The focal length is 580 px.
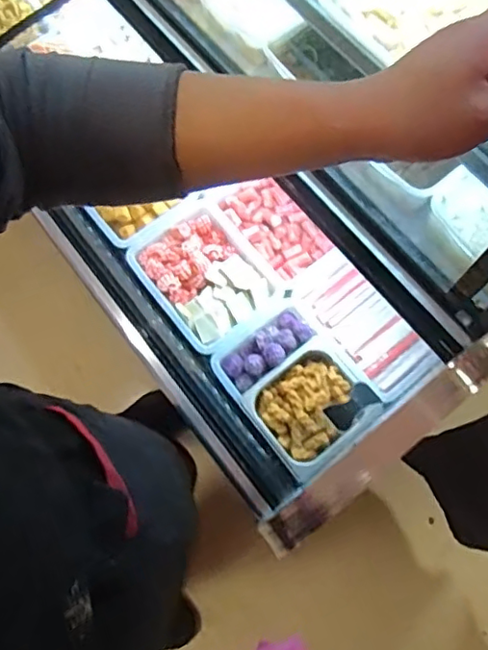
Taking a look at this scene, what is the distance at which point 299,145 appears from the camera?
0.338 metres

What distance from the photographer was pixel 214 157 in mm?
353

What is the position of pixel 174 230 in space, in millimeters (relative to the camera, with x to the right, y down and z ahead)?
(-123, -184, 1058)

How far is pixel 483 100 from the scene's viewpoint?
29.8 centimetres

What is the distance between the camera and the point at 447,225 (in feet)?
2.390

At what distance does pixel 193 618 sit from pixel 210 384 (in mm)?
654

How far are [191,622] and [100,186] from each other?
1.210 m

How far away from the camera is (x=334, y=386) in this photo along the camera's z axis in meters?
0.958

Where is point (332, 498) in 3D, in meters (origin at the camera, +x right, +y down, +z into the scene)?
(0.108, 0.198, 0.723)

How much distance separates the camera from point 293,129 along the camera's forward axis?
0.328 m

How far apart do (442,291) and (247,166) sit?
1.591 ft

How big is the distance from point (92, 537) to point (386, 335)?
706 millimetres

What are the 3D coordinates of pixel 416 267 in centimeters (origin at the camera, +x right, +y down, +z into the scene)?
(23.7, -8.6, 78.2)

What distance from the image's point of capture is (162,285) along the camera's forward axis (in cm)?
103.2

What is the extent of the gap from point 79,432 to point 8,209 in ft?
0.768

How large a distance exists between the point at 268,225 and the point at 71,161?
74.0 cm

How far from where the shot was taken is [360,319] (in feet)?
3.401

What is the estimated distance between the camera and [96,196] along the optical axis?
0.388 metres
